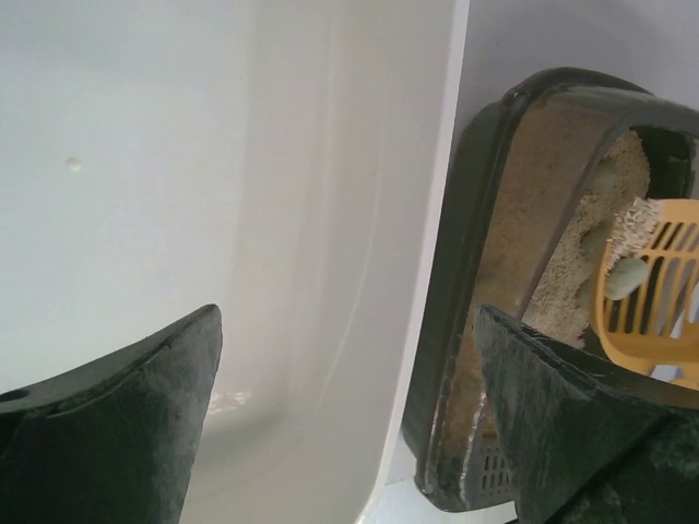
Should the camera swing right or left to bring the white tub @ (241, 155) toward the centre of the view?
Left
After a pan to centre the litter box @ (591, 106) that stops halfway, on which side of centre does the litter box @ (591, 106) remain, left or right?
Right
